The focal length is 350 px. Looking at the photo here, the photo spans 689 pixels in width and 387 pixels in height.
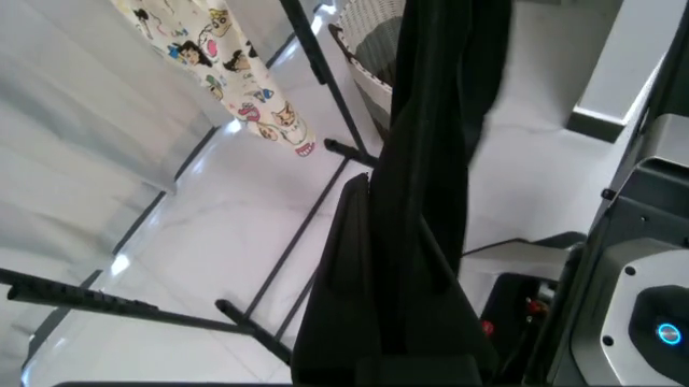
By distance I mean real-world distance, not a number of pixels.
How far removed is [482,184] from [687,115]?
0.859 m

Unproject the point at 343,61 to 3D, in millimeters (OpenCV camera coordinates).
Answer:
(4, -619, 1602)

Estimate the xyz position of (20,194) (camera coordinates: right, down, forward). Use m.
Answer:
(-1.092, -0.008, 1.164)

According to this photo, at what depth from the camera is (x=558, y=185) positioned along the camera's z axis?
109.1 centimetres

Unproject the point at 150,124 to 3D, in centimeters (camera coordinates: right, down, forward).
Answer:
(-79.4, -29.7, 142.3)

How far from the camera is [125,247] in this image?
1494mm

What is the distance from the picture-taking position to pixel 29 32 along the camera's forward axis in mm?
1028

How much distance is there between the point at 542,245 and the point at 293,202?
0.856 meters

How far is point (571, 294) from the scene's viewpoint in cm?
31.5

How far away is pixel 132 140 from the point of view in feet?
4.574

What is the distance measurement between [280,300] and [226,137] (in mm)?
832

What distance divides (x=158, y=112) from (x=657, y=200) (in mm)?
1573

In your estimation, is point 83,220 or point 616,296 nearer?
point 616,296

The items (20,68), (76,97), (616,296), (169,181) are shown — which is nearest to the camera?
(616,296)

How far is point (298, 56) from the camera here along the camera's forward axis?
1713 mm

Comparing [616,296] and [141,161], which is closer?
[616,296]

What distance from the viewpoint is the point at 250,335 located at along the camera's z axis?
3.637 ft

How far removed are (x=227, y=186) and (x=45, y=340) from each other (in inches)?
37.42

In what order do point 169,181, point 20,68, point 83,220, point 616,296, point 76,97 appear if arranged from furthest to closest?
point 169,181, point 83,220, point 76,97, point 20,68, point 616,296

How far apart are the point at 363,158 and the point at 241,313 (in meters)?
0.696

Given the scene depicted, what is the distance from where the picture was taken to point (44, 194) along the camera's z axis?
121.9 centimetres

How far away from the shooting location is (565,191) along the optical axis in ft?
3.531

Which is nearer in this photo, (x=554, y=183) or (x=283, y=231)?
(x=554, y=183)
